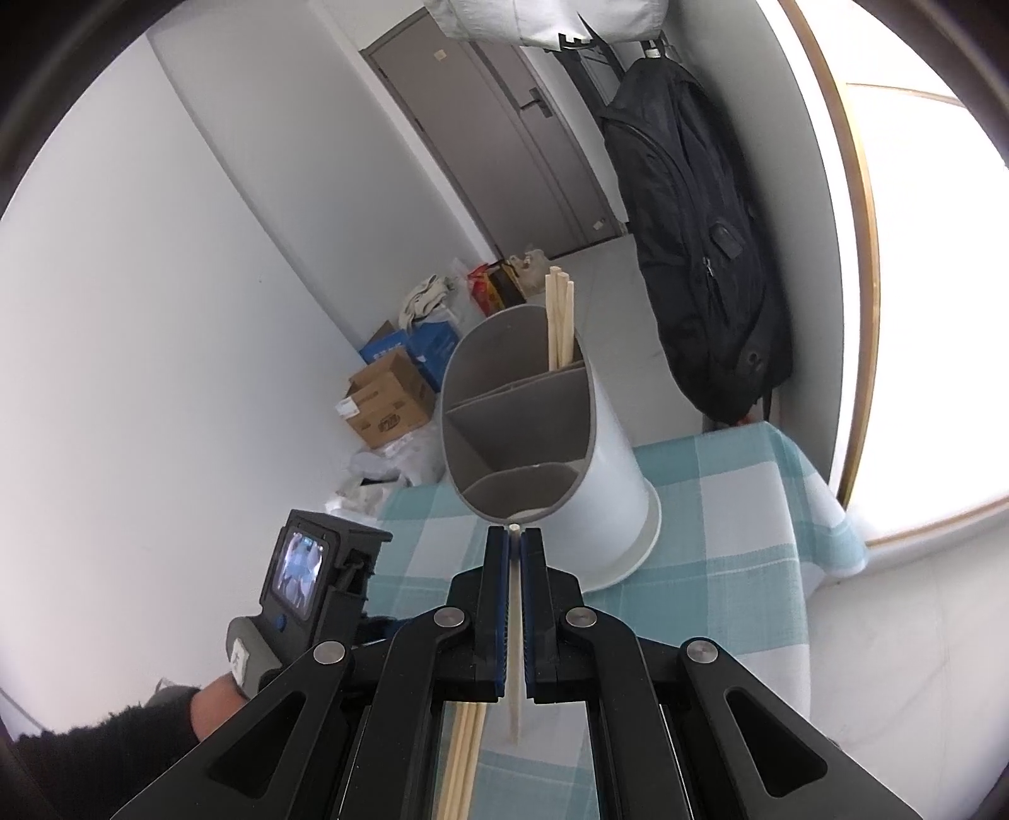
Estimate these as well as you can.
In this picture, the white divided holder at (537, 448) is positioned, with respect to the black backpack at (705, 263), to the left.
In this shot, the vertical image direction of the black backpack at (705, 263) with respect to the white divided holder at (537, 448) is up.
